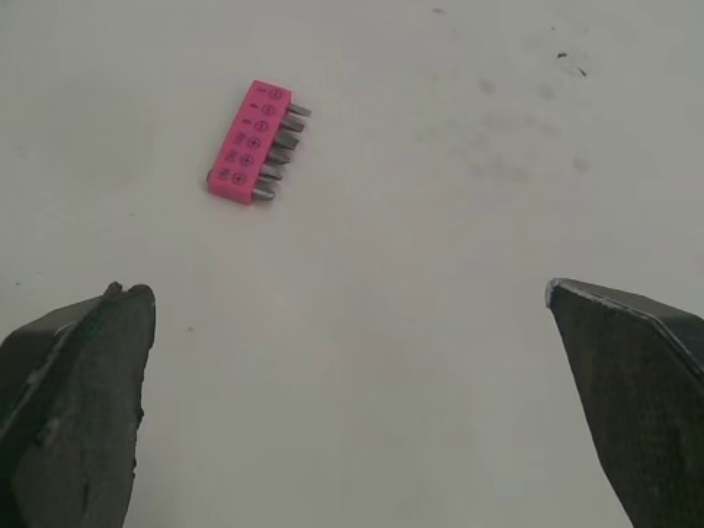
How far is pixel (549, 74) from me, looking through this camera? (Unit: meters) Leave out the unit. -> 0.256
Could you tell me how far apart pixel (597, 323) and pixel (549, 74) really are? (Unit: meters) Leave out the unit. -> 0.198
If you measured straight from pixel (63, 403) to pixel (93, 409) with a ruler, what would you get? (Unit: meters) Leave out the unit. -> 0.008
What depth does the camera see pixel (672, 512) at? (Unit: meters) Leave out the unit. -> 0.072
Which is farther away in this picture, pixel (569, 153) or pixel (156, 169)? -> pixel (569, 153)
